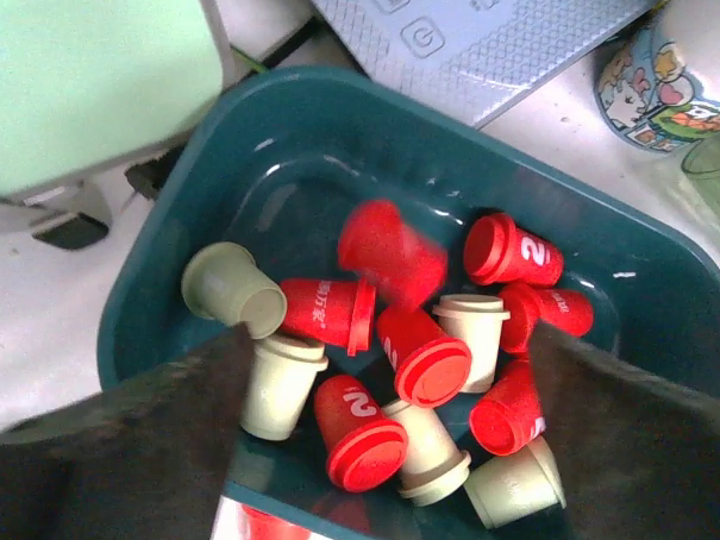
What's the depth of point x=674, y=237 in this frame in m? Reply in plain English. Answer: Point x=674, y=237 sits about 0.198 metres away.
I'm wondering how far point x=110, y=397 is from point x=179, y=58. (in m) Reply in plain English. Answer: My estimate is 0.127 metres.
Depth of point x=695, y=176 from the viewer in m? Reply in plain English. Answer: Estimated at 0.253 metres.
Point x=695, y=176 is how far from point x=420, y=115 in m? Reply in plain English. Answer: It's about 0.173 metres.
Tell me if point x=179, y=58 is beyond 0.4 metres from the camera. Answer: nope
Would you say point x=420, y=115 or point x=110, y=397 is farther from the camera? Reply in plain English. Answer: It's point x=420, y=115.
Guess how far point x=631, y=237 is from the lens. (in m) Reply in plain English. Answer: Somewhere near 0.208 metres.
